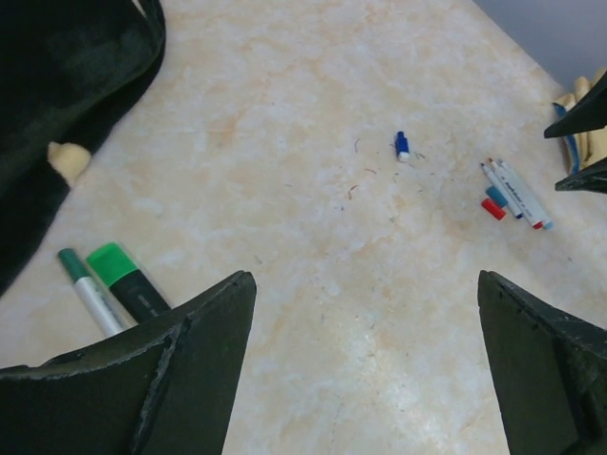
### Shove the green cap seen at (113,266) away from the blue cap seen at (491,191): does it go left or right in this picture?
left

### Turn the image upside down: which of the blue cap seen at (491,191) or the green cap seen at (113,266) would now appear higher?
the green cap

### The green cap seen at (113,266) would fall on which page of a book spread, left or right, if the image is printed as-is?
left

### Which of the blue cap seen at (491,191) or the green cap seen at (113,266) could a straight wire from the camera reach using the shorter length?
the green cap

